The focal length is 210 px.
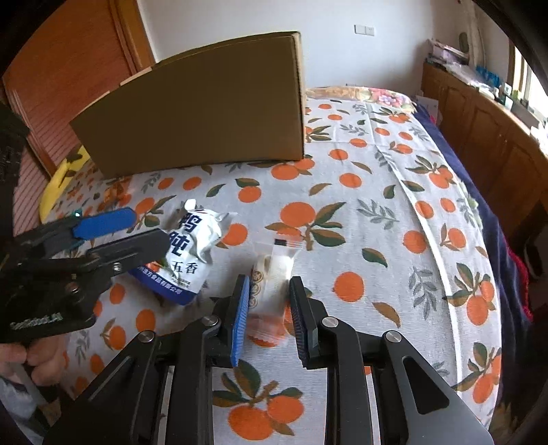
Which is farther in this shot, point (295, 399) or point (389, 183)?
point (389, 183)

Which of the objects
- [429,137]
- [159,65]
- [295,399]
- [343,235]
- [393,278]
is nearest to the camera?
[295,399]

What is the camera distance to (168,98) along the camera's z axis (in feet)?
0.49

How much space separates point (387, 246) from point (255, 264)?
0.10 meters

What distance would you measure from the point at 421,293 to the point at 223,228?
0.16 metres

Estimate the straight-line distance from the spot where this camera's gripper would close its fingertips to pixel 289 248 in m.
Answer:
0.03

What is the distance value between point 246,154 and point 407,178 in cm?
16.2

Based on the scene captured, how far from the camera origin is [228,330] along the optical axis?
72mm

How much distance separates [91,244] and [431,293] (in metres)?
0.33

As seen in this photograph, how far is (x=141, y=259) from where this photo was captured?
9.9cm

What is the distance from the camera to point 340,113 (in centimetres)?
25.9

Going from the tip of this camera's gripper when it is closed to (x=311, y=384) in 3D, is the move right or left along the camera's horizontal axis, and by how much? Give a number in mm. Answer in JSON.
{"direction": "right", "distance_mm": 23}

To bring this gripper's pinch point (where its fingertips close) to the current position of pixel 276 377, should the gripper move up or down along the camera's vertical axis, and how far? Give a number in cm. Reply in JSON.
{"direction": "down", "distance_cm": 4.9}

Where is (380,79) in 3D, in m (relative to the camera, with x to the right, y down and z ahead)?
(1.013, -1.332, 1.363)

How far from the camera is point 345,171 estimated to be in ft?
0.61

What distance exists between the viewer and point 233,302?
3.53 inches

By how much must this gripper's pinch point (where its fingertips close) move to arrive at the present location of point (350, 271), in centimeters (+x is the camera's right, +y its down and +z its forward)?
(5.3, -0.7, 0.0)

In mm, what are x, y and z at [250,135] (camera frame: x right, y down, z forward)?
(-16, -85, 182)

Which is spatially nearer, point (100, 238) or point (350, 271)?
point (350, 271)

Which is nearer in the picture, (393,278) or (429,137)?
(393,278)

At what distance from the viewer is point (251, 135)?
18.2cm

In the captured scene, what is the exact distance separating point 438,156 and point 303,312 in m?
0.25

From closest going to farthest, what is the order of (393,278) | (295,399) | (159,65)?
(295,399), (393,278), (159,65)

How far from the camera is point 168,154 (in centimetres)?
21.0

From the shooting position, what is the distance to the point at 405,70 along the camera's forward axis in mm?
1192

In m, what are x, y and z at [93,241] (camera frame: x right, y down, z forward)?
(-0.203, 0.017, 0.182)

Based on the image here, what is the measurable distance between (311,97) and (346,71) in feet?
3.24
